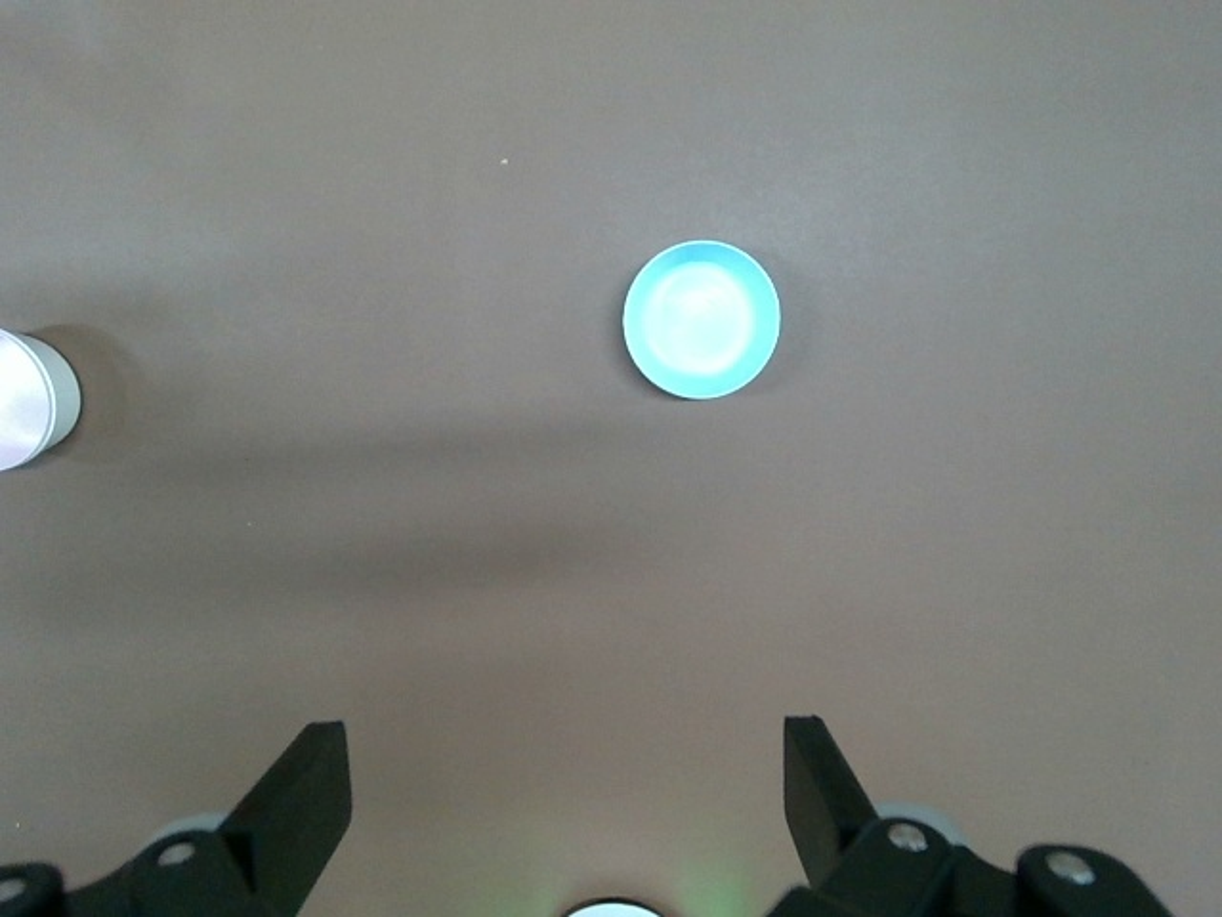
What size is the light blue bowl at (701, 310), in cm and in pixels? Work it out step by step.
True size ≈ 12.4 cm
Opposite edges: (702, 241), (702, 398)
Apparent size = 398 - 241 = 157 px
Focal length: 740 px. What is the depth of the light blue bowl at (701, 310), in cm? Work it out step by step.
Depth = focal length · true size / apparent size = 740 · 12.4 / 157 = 58.4 cm
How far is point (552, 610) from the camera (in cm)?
66.4
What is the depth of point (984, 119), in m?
0.564
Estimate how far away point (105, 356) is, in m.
0.635
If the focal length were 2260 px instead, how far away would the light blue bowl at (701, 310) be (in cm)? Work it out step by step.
Depth = focal length · true size / apparent size = 2260 · 12.4 / 157 = 178.5 cm
